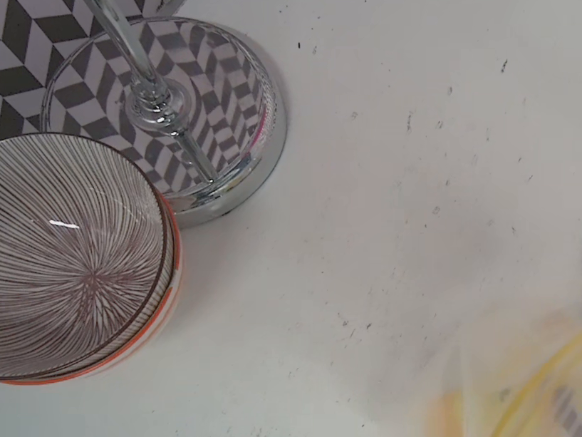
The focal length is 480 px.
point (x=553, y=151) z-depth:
34.4 cm.
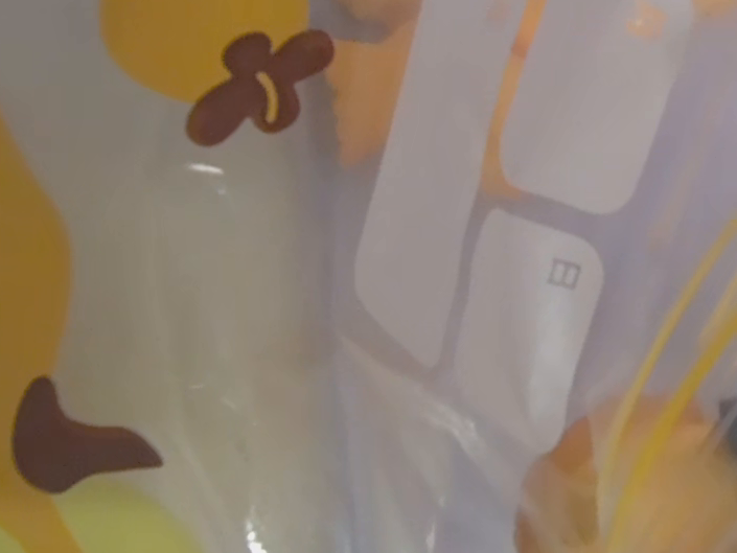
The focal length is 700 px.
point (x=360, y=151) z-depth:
18.1 cm.
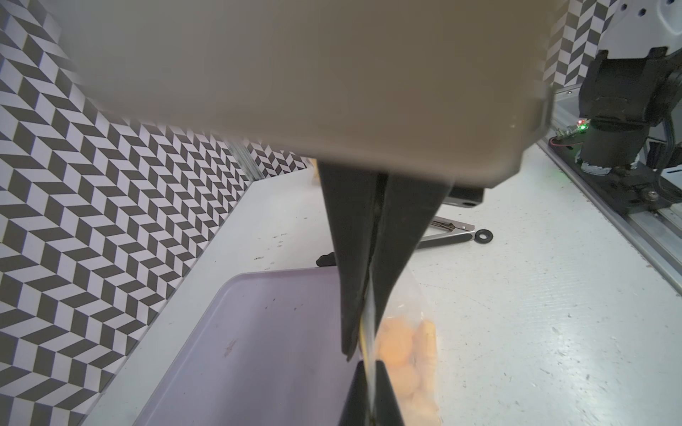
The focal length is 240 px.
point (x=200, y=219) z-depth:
55.7 cm.
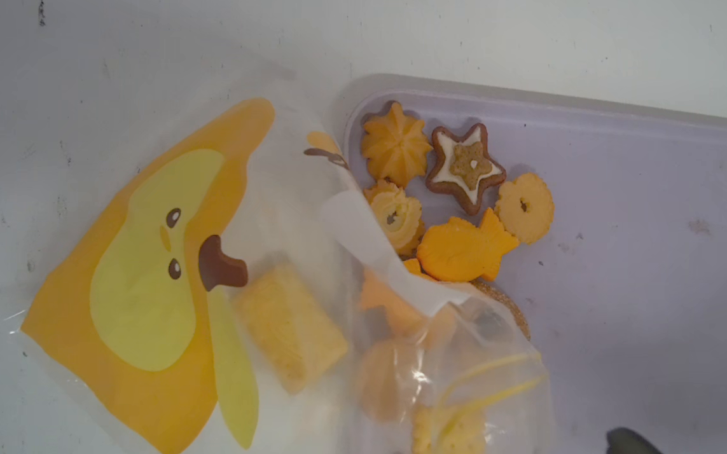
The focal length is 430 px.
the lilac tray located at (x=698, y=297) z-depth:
29.6 cm.
